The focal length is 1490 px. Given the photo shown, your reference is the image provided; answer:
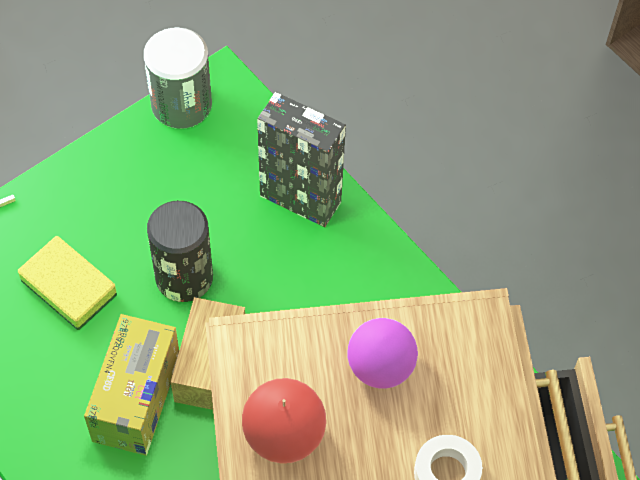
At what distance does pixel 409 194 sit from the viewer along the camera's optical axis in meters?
2.634

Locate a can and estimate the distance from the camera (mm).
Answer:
(180, 250), 1575 mm

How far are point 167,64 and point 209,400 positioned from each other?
1.291 ft

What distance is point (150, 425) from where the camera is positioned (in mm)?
1572

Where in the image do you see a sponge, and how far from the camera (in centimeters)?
(67, 283), 166.1 centimeters

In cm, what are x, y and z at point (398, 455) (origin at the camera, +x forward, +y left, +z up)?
(129.5, -6.8, -18.8)

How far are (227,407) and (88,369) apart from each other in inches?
14.46

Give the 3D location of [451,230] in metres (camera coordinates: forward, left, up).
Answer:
(2.600, -0.230, 0.017)

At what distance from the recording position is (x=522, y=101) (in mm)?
2736

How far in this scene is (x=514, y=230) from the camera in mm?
2602

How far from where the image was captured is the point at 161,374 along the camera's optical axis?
5.140 ft

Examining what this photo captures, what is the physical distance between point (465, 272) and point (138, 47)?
2.477 feet

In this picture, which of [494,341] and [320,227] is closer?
[494,341]

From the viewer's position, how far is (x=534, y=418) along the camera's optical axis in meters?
1.325

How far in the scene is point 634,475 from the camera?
4.944ft

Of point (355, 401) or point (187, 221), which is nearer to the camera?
point (355, 401)

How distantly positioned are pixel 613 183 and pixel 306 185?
112.1 centimetres

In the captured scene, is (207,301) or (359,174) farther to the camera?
(359,174)

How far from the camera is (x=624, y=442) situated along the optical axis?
152.3cm
